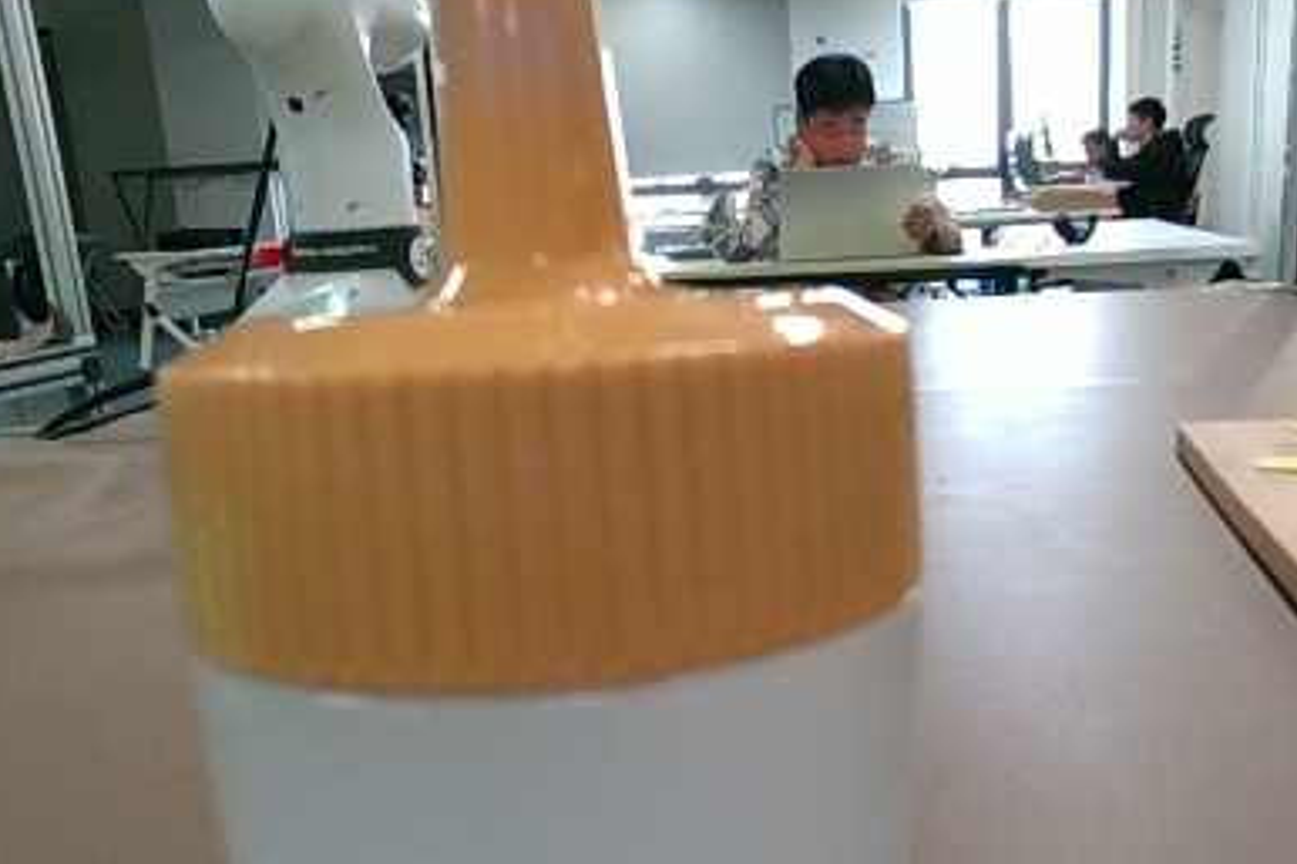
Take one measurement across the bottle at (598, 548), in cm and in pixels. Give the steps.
Actual size ~ 4.4 cm
Edges: (177, 552), (920, 545)
Apparent size = sqrt((920 - 177)**2 + (552 - 545)**2) = 743 px
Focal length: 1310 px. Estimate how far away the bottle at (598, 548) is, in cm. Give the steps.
Distance = focal length * actual size / apparent size = 1310 * 4.4 / 743 = 7.8 cm
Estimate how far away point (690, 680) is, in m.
0.07
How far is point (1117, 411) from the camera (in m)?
0.93
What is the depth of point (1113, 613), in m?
0.51
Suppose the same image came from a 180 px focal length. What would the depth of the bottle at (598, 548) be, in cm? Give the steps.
Distance = focal length * actual size / apparent size = 180 * 4.4 / 743 = 1.1 cm
